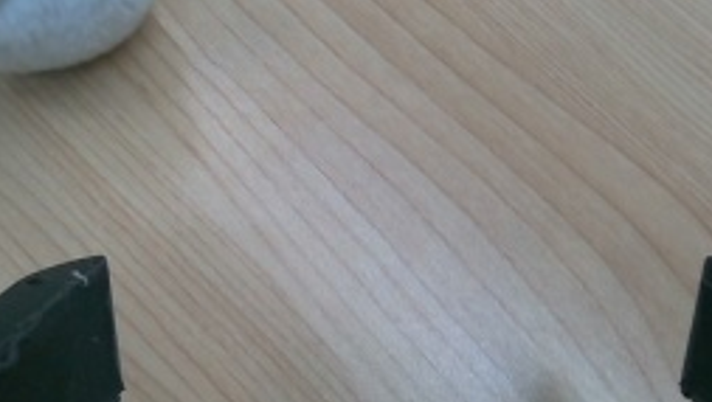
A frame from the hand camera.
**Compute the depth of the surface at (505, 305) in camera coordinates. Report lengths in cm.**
13.2 cm from the camera.

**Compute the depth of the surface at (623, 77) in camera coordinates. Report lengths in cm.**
16.2 cm from the camera.

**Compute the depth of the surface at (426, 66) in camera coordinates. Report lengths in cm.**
16.1 cm from the camera.

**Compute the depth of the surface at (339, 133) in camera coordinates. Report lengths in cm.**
15.0 cm from the camera.

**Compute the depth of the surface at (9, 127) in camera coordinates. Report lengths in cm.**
14.8 cm from the camera.

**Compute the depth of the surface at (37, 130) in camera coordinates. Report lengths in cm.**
14.8 cm from the camera.

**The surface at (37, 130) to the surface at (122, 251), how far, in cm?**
That's roughly 4.0 cm.

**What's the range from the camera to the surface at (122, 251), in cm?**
Approximately 13.4 cm.

